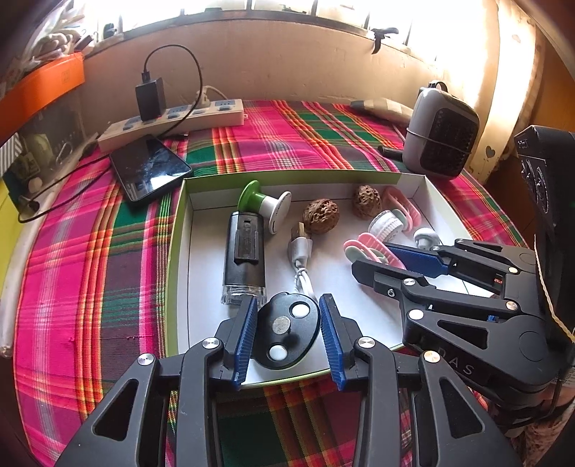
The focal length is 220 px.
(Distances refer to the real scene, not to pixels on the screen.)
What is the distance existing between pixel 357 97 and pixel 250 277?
56.4cm

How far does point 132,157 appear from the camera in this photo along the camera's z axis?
21.8 centimetres

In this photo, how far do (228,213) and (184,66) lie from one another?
397 millimetres

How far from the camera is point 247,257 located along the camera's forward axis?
13.2cm

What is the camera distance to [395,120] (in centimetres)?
38.6

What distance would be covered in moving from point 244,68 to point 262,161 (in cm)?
31.0

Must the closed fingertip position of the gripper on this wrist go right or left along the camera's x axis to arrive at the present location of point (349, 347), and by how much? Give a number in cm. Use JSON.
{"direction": "right", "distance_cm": 2.3}

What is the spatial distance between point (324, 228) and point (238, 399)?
0.429 ft

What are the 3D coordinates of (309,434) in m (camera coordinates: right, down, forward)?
(0.013, 0.109, 0.091)

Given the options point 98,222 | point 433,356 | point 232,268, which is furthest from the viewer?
point 98,222

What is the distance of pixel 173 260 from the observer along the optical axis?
4.63 inches

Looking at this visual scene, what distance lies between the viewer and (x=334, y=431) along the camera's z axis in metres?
0.093

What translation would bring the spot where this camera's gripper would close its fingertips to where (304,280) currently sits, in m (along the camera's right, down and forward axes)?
(0.011, -0.011, 0.012)

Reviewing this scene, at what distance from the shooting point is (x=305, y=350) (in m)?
0.101

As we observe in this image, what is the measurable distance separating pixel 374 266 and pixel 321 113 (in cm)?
37.0

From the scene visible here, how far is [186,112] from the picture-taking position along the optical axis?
11.02 inches

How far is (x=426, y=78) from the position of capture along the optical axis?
0.422 meters

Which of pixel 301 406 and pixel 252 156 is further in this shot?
pixel 252 156

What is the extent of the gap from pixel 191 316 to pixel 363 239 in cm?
13.4

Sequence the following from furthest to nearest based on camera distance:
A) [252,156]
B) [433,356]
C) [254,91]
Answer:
[254,91] > [252,156] > [433,356]

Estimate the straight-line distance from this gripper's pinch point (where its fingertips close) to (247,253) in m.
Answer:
0.038

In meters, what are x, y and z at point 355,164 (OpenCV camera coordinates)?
(0.088, -0.103, 0.262)

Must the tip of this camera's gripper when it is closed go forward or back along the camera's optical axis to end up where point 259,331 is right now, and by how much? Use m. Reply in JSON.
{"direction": "back", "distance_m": 0.019}

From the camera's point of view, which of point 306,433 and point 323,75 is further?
point 323,75

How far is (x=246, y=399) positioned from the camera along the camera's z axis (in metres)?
0.102

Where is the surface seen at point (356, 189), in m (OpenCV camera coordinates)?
(0.062, -0.049, 0.187)

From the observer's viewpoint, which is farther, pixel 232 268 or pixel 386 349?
pixel 232 268
